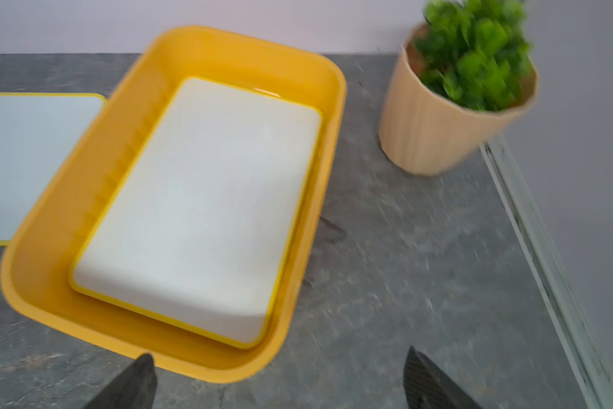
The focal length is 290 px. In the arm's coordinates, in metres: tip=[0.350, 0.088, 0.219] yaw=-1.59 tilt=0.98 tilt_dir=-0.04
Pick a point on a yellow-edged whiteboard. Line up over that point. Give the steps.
Yellow-edged whiteboard: pixel (200, 209)
Going straight down, the gripper lands at: (272, 379)
Offset right in the picture ≈ -0.088 m
Offset up in the picture ≈ 0.162 m
Picture right, in the arm's axes = (cos(yaw), sin(yaw)) = (cos(-1.59), sin(-1.59)) = (-0.019, -1.000)
Picture up, in the arm's axes = (-sin(yaw), cos(yaw)) = (1.000, -0.019)
Move = offset right · picture right + offset up · picture up = -0.088 · (-0.019, -1.000) + 0.162 · (1.000, -0.019) = (0.164, 0.085) m
New position = tip + move = (0.350, 0.088) + (0.164, 0.085) = (0.514, 0.173) m
Length of the move = √(0.164² + 0.085²) = 0.185 m
Lined up to begin with (within 0.02 m)? 0.185 ≥ 0.02, so no
